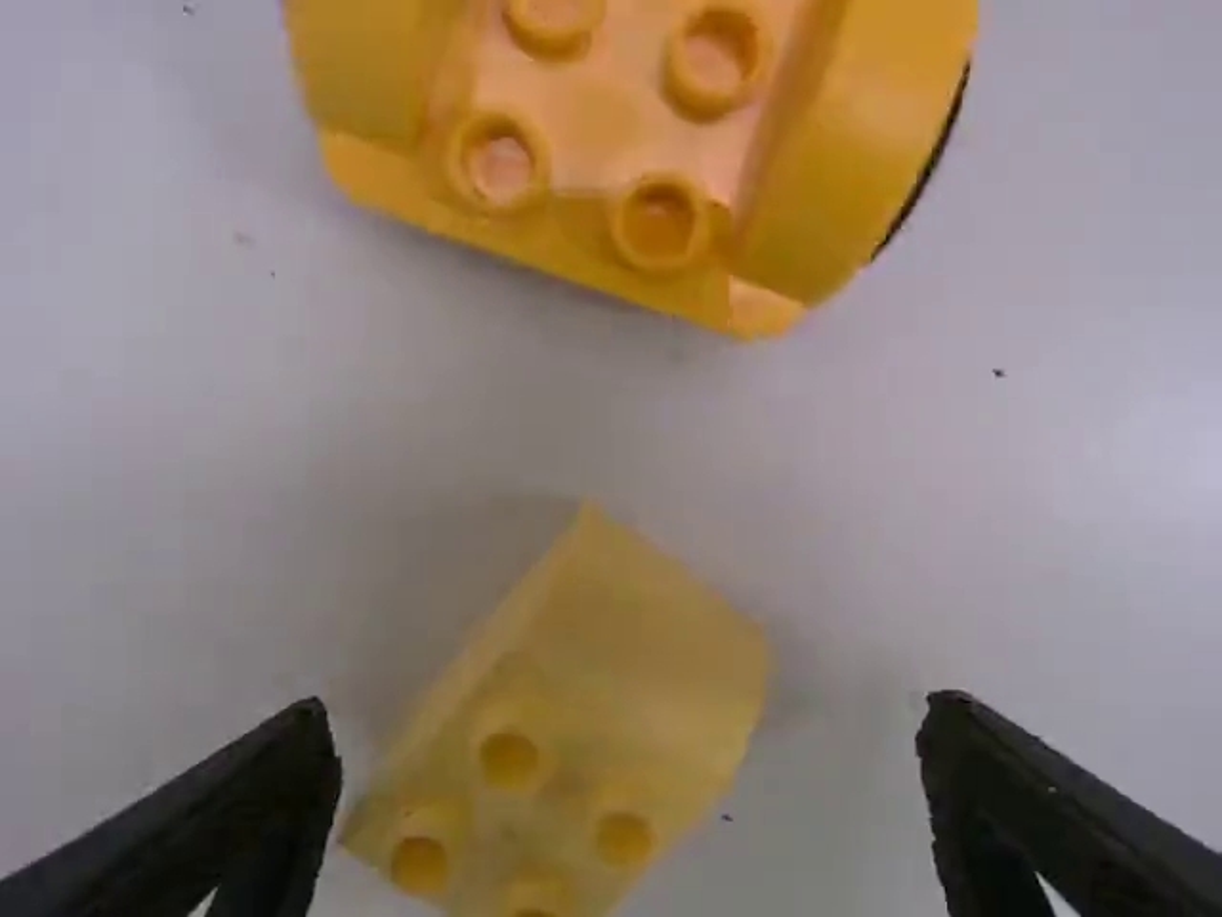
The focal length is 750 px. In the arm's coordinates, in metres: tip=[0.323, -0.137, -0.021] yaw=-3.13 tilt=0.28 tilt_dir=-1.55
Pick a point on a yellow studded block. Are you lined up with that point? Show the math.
Yellow studded block: at (701, 161)
Spot straight below the gripper: (631, 736)
Error right in the image ≈ 0.007 m
Error up in the image ≈ 0.066 m
Image right, in the arm's axes = (cos(yaw), sin(yaw)) = (cos(-3.13), sin(-3.13)) = (-1.000, -0.012)
Image up, in the arm's axes = (-sin(yaw), cos(yaw)) = (0.012, -1.000)
Move = error right · image right + error up · image up = 0.007 · (-1.000, -0.012) + 0.066 · (0.012, -1.000) = (-0.006, -0.066) m
New position = tip + move = (0.323, -0.137) + (-0.006, -0.066) = (0.317, -0.203) m
Distance to move = √((-0.006)² + (-0.066)²) = 0.066 m
Lined up (within 0.02 m)? 0.066 ≥ 0.02, so no
